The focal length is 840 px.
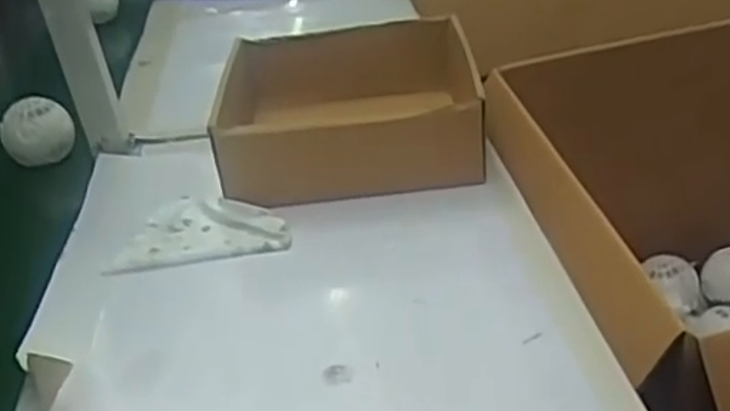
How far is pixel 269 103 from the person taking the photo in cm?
79.3

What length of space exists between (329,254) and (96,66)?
0.281m

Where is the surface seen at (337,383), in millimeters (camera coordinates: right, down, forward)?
(-16, 99, 467)

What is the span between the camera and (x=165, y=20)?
111.5cm

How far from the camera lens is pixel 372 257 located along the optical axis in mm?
561

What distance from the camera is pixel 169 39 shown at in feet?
3.523

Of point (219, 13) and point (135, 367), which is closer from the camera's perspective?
point (135, 367)

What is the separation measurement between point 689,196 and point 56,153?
61.5 cm

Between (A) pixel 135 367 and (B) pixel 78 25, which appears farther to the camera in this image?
(B) pixel 78 25

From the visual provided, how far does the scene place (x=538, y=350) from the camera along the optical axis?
467 millimetres

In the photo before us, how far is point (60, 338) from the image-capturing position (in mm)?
496

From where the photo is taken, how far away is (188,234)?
61.8 cm

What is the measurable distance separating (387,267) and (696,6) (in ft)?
2.958

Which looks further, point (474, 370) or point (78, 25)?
point (78, 25)

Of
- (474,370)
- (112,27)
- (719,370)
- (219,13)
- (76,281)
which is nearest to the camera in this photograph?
(719,370)

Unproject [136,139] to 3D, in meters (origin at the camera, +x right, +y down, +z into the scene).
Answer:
(-0.202, -0.058, 0.748)

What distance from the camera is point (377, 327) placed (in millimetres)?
496

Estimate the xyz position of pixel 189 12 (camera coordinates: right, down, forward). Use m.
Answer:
(-0.232, -0.255, 1.125)

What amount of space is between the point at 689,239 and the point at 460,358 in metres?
0.507

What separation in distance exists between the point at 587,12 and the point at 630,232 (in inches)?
15.83

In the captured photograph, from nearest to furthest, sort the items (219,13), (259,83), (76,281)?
(76,281)
(259,83)
(219,13)

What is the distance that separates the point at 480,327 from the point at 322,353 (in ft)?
0.303

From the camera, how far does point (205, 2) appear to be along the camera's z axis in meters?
1.116
